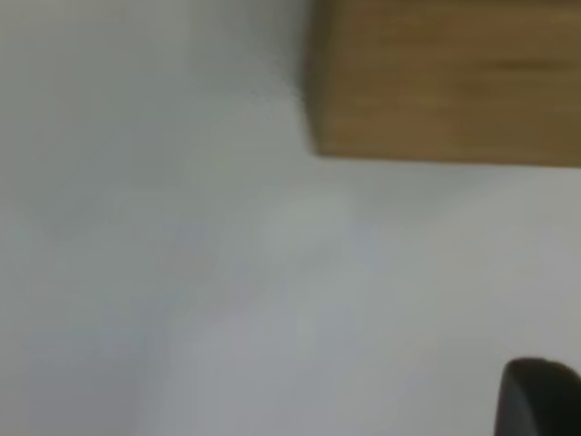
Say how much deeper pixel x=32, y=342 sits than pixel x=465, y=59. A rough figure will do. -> 6 cm.
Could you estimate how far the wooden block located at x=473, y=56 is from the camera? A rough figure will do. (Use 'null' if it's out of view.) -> Its depth is about 15 cm.
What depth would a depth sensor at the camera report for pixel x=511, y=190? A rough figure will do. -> 21 cm from the camera.
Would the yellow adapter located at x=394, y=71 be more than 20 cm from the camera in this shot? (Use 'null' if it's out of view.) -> null
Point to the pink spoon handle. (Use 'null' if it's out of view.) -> null
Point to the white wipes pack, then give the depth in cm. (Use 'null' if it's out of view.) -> null
